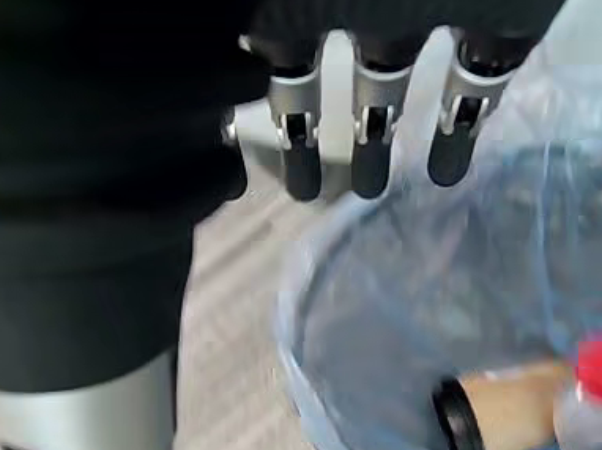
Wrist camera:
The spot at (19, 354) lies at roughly 4 inches from the camera.
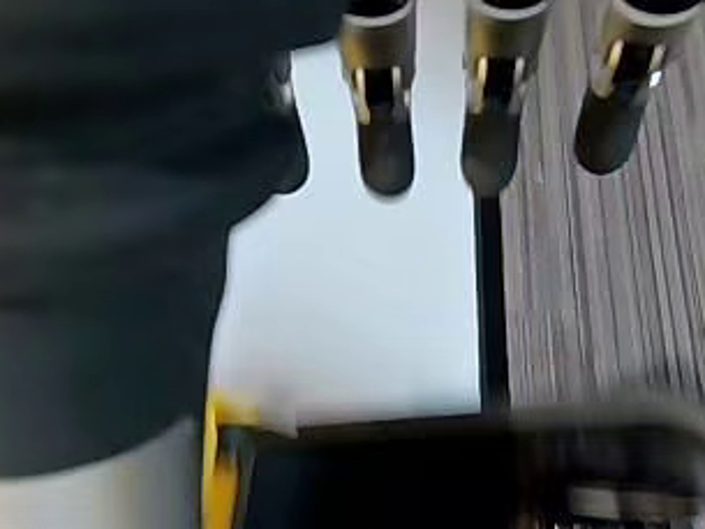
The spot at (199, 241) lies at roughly 2 inches from the camera.
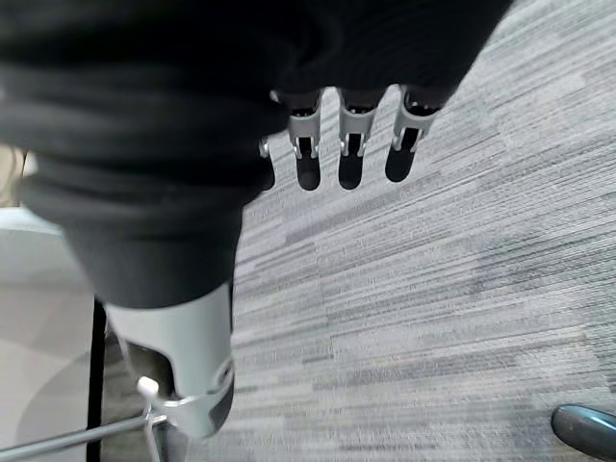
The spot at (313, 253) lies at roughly 29 inches from the camera.
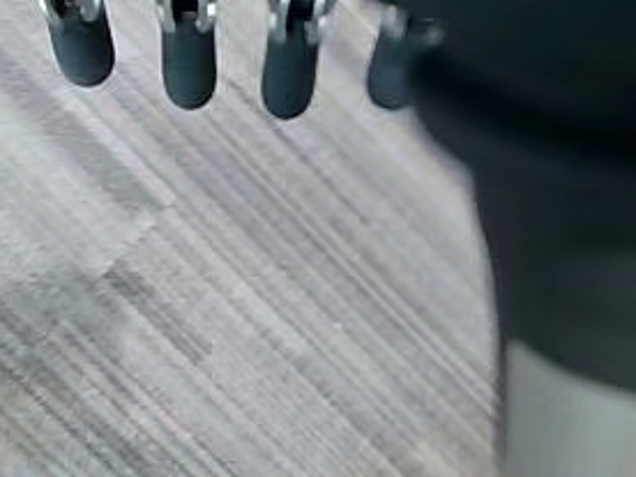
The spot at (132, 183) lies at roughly 24 inches from the camera.
